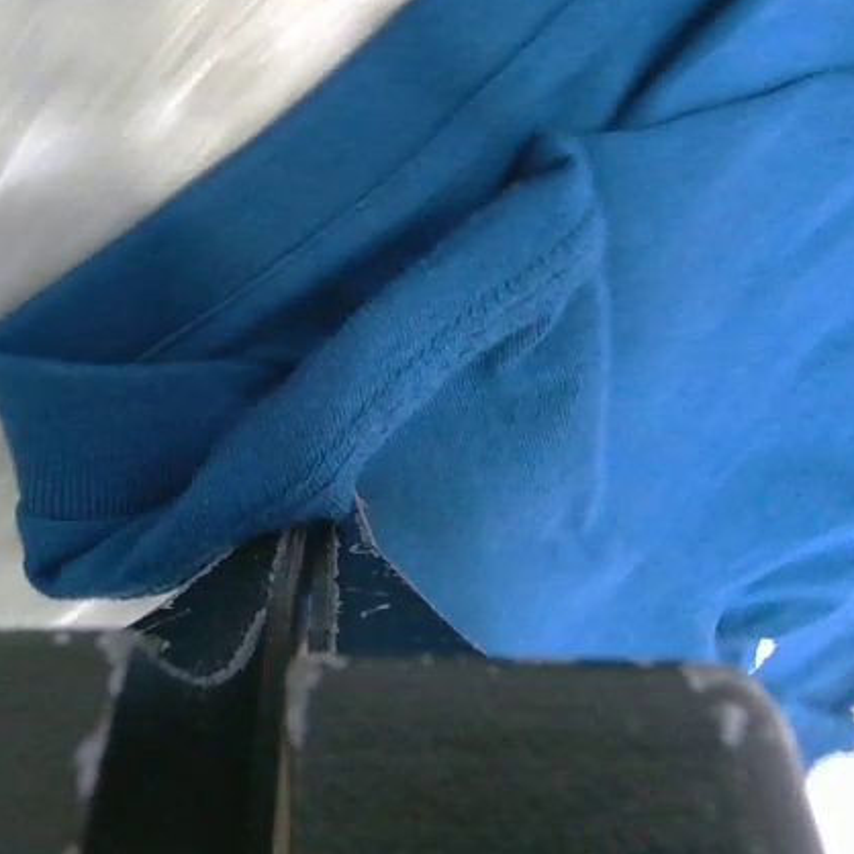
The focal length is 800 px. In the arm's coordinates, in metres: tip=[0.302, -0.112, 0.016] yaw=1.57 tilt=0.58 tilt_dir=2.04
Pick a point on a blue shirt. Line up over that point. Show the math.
Blue shirt: pixel (611, 280)
Where the gripper would land: (306, 480)
Error right in the picture ~ 0.072 m
Error up in the picture ~ 0.024 m
Picture right, in the arm's axes = (cos(yaw), sin(yaw)) = (cos(1.57), sin(1.57)) = (0.001, 1.000)
Picture up, in the arm's axes = (-sin(yaw), cos(yaw)) = (-1.000, 0.001)
Move = error right * picture right + error up * picture up = 0.072 * (0.001, 1.000) + 0.024 * (-1.000, 0.001) = (-0.024, 0.072) m
New position = tip + move = (0.302, -0.112) + (-0.024, 0.072) = (0.278, -0.040) m
Distance to move = sqrt((-0.024)**2 + 0.072**2) = 0.076 m
Lined up before moving (within 0.02 m)? 0.076 >= 0.02, so no
